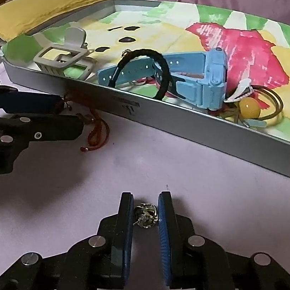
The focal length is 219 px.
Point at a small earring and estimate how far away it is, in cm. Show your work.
Position in the image: (147, 216)
Endpoints: (146, 202), (146, 228)
Apparent size = 228 - 202 = 26 px
Physical size: about 1.5 cm
Depth = focal length * physical size / apparent size = 219 * 1.5 / 26 = 12.6 cm
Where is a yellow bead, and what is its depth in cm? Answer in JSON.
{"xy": [249, 109], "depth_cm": 14.1}
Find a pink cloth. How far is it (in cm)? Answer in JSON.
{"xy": [247, 209], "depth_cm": 12.0}
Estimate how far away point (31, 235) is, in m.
0.115
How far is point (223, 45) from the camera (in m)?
0.253
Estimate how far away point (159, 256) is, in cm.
10.8
